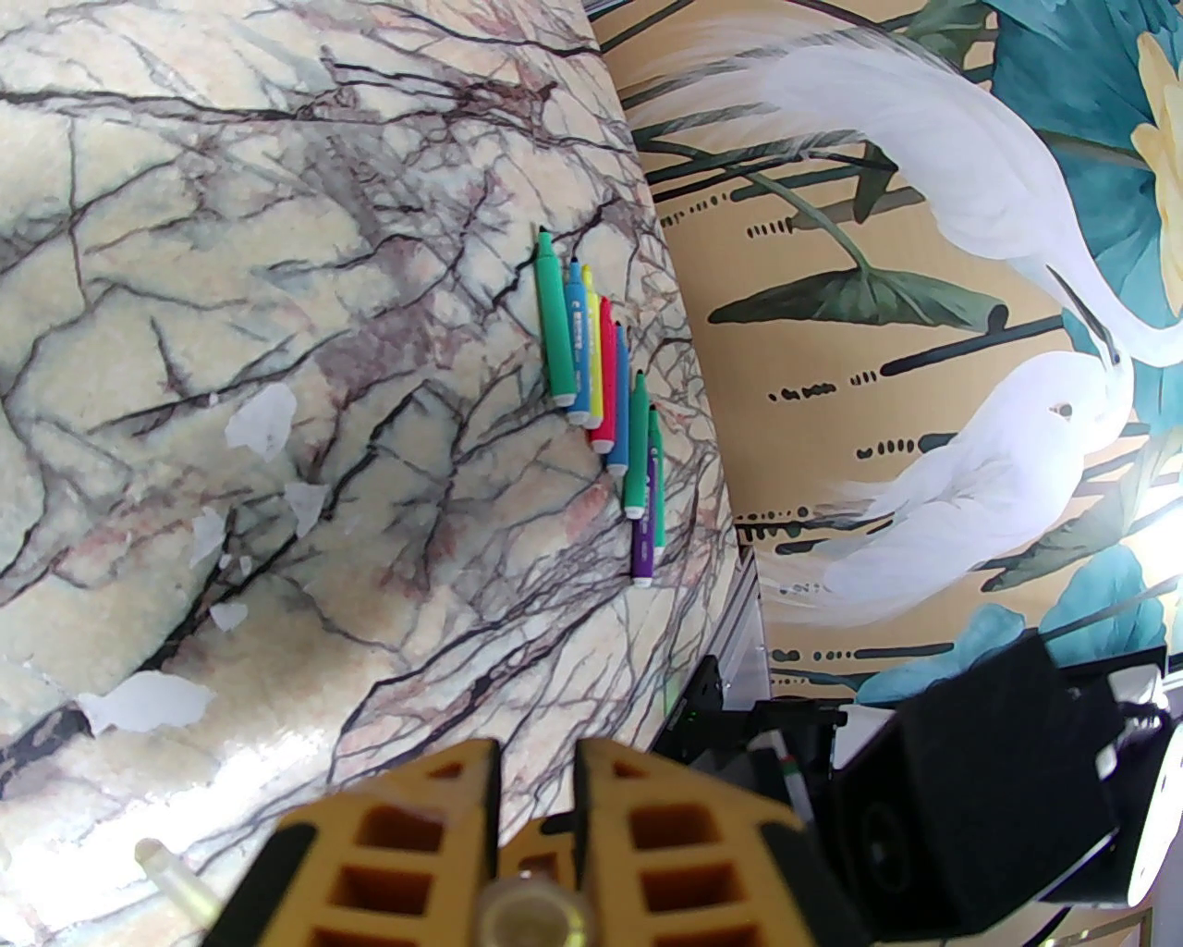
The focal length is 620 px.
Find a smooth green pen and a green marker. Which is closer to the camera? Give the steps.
Smooth green pen: pixel (654, 419), depth ≈ 49.8 cm
Green marker: pixel (548, 271), depth ≈ 39.0 cm
Depths: 39.0 < 49.8
Closer to the camera: green marker
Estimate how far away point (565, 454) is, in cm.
39.6
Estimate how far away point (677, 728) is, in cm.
47.4
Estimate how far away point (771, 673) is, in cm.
79.3
